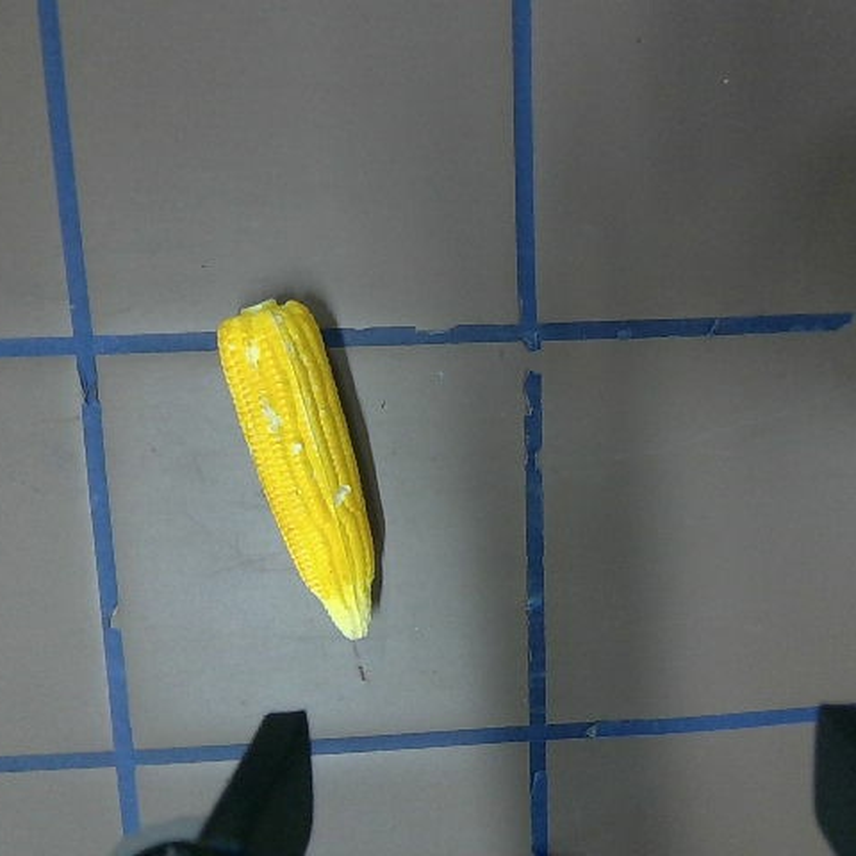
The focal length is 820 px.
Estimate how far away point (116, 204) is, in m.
0.431
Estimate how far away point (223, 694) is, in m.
0.478
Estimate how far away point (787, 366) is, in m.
0.471
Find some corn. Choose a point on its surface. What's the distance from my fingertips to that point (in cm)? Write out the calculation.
Where the fingertips would meet: pixel (555, 727), depth ≈ 16.0 cm
Corn: pixel (270, 346), depth ≈ 40.1 cm
Forward = object depth − fingertip depth = 40.1 − 16.0 = 24.1 cm
Right of the fingertips ≈ -12.1 cm
Down from the fingertips ≈ -9.7 cm
Straight-line distance = √(forward² + right² + down²) = √(24.1² + (-12.1)² + (-9.7)²) = 28.7 cm
